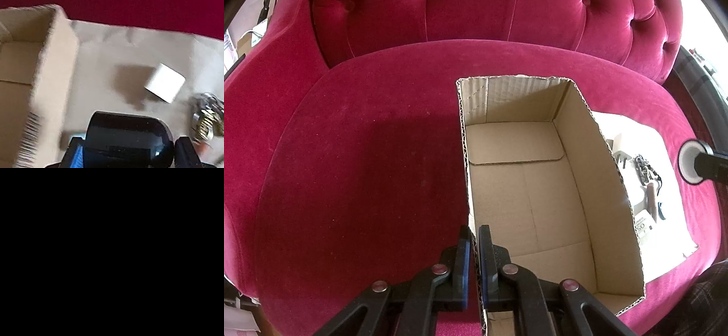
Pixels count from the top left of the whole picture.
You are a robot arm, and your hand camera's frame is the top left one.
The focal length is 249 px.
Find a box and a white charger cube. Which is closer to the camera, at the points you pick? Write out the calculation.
Box: pixel (6, 90), depth ≈ 26.5 cm
White charger cube: pixel (164, 83), depth ≈ 23.8 cm
Compare the depths: 23.8 < 26.5
Closer: white charger cube
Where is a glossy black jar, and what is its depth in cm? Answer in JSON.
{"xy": [128, 142], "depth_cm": 10.8}
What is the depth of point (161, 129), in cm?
11.4
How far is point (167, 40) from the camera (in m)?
0.271
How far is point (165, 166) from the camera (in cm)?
11.0
